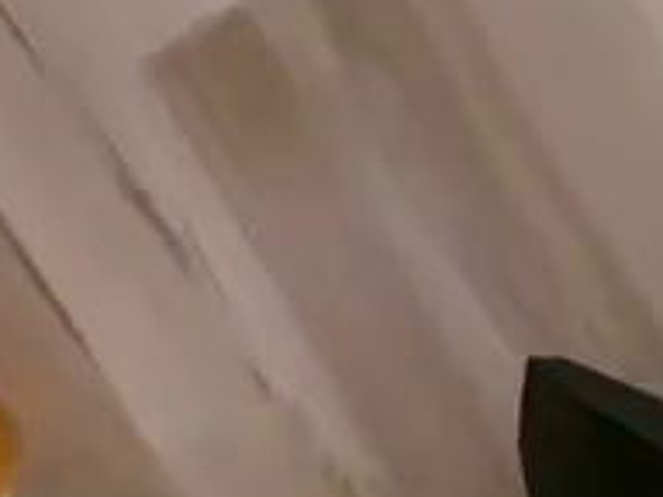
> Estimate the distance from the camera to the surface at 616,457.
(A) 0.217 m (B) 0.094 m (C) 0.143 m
B
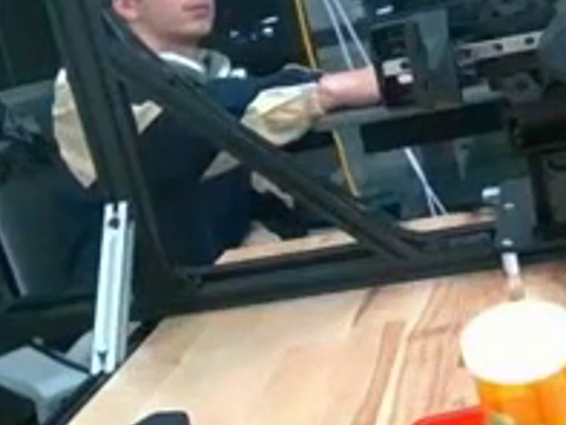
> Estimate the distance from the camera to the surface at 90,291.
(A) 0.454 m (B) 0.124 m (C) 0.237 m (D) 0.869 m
D
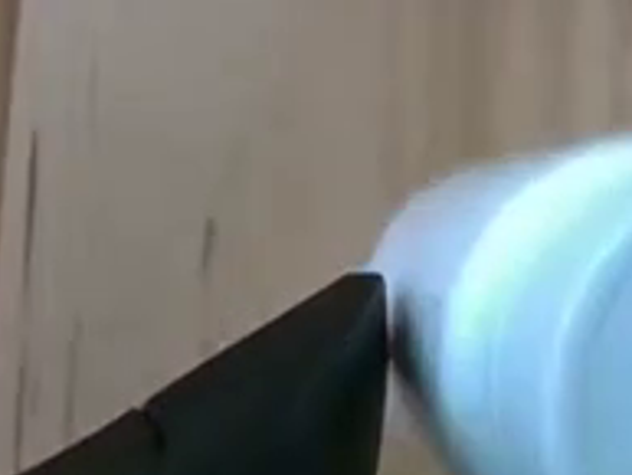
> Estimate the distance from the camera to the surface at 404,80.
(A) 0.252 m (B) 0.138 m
B
